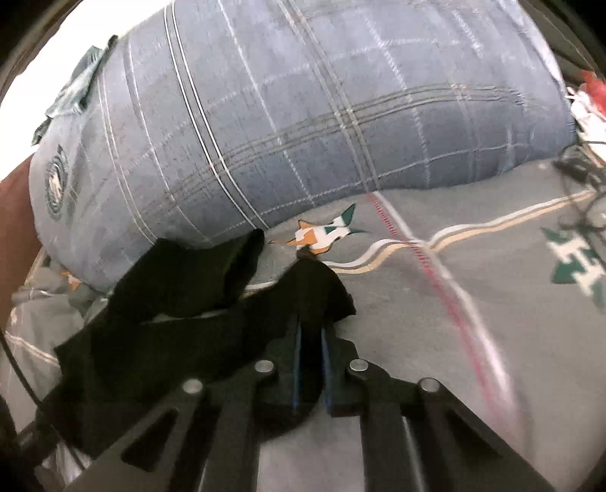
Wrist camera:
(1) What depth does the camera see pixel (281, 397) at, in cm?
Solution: about 6.4 cm
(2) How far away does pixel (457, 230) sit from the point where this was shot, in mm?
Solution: about 164 mm
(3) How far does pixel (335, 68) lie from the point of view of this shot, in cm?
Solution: about 19.6 cm
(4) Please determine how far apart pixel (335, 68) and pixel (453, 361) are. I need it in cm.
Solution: about 29.2 cm
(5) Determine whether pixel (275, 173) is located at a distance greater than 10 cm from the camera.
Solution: yes
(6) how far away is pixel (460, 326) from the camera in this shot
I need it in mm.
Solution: about 113 mm
